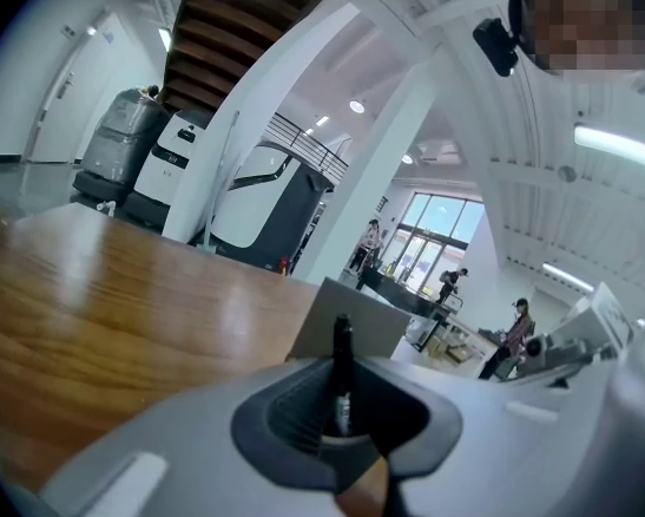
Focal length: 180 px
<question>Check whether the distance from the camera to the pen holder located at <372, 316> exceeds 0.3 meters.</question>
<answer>No.</answer>
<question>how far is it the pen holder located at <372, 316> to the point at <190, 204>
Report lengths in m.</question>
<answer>1.171 meters.</answer>
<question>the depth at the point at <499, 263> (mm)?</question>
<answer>3768 millimeters.</answer>
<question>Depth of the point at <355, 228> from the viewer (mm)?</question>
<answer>1070 millimeters.</answer>
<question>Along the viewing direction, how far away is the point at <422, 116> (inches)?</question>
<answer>39.1 inches.</answer>
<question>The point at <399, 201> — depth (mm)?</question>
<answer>7010 millimeters.</answer>
